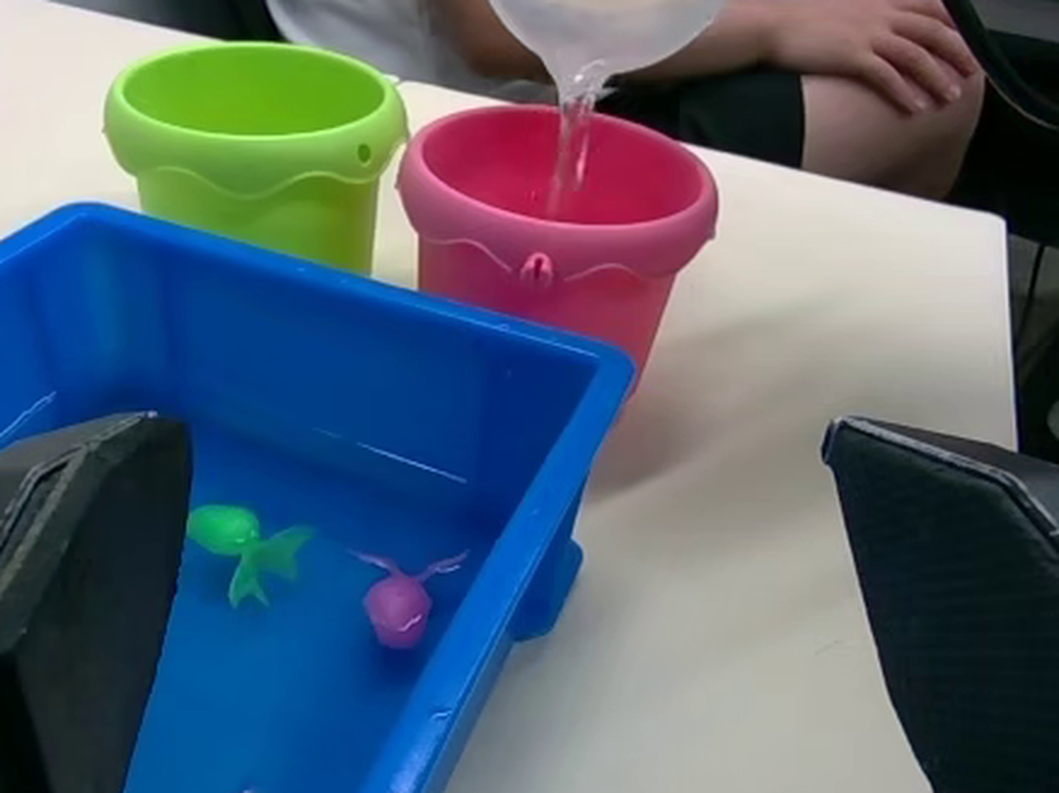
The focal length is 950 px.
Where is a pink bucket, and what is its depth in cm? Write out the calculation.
Location: (595, 271)
Opposite edges: (404, 157), (680, 268)
Size in the image = sqrt((680 - 404)**2 + (268 - 157)**2) = 297 px
True size ~ 10.0 cm
Depth = focal length * true size / size in the image = 950 * 10.0 / 297 = 32.0 cm
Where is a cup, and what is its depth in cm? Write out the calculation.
Location: (262, 143)
Opposite edges: (107, 99), (380, 171)
Size in the image = sqrt((380 - 107)**2 + (171 - 99)**2) = 282 px
True size ~ 10.4 cm
Depth = focal length * true size / size in the image = 950 * 10.4 / 282 = 35.0 cm
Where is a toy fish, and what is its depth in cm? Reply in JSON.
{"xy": [223, 530], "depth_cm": 29.3}
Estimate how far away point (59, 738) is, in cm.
6.3
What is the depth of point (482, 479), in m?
0.302
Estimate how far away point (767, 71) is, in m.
0.812
